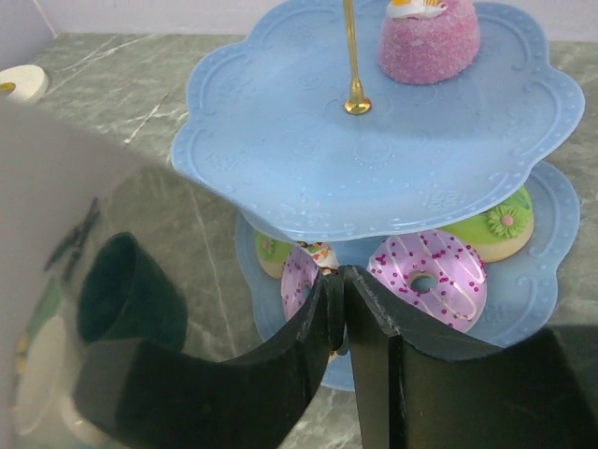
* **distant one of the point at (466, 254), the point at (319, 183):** The point at (466, 254).
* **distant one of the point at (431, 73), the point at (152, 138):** The point at (152, 138).
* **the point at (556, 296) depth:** 22.7 cm.
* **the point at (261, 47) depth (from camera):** 25.9 cm.
